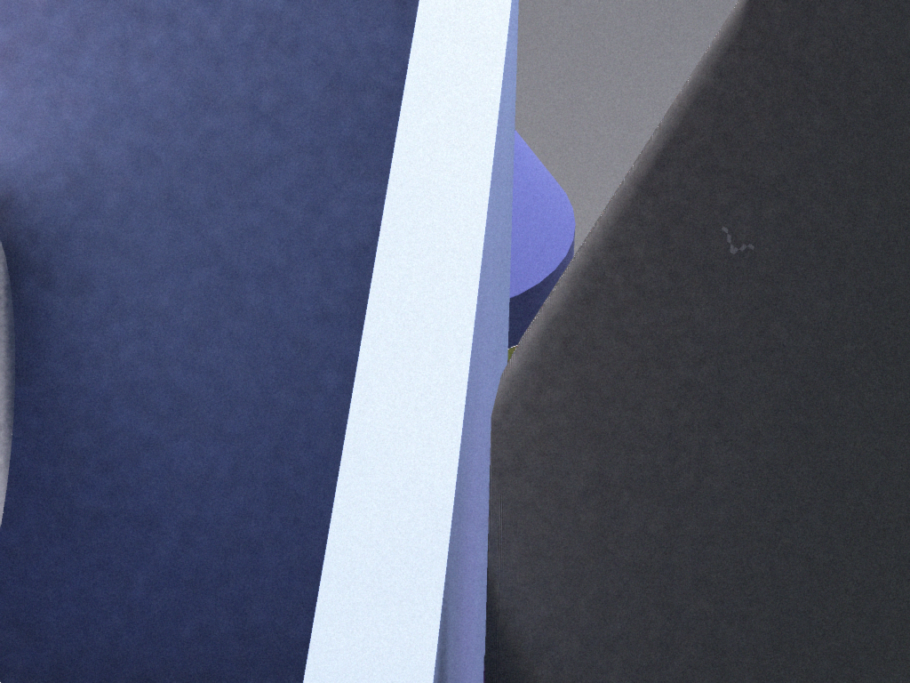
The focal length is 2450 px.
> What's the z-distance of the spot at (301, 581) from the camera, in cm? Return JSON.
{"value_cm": 43.9}
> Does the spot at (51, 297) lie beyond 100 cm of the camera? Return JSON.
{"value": false}
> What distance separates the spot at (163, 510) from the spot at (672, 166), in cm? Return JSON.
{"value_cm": 22.3}
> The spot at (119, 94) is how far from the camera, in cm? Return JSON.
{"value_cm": 37.5}
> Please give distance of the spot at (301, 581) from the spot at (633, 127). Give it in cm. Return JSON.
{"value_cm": 180.8}
